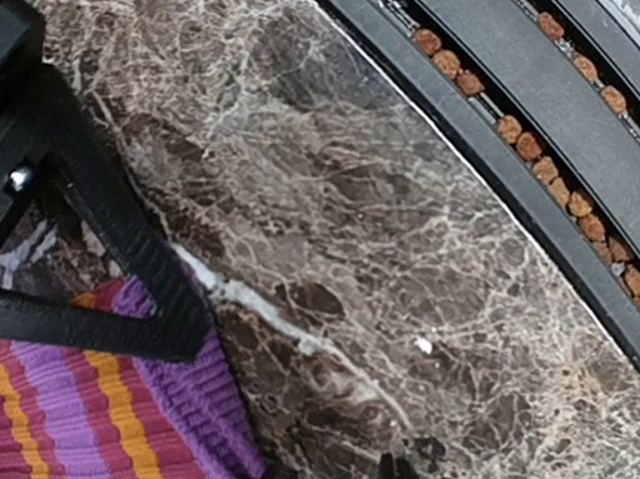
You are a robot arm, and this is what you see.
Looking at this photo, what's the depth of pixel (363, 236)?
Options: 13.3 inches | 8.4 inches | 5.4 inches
5.4 inches
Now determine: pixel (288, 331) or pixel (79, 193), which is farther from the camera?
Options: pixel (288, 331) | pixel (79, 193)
pixel (288, 331)
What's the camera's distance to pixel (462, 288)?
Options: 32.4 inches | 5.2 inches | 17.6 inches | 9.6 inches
5.2 inches
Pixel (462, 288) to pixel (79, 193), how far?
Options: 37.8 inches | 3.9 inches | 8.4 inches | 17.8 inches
3.9 inches
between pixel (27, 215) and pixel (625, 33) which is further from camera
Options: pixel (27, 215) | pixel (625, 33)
pixel (27, 215)
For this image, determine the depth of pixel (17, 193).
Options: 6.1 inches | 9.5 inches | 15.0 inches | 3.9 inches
3.9 inches
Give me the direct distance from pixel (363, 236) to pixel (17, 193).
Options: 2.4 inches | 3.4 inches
3.4 inches
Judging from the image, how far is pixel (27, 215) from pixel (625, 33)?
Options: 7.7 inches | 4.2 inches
7.7 inches
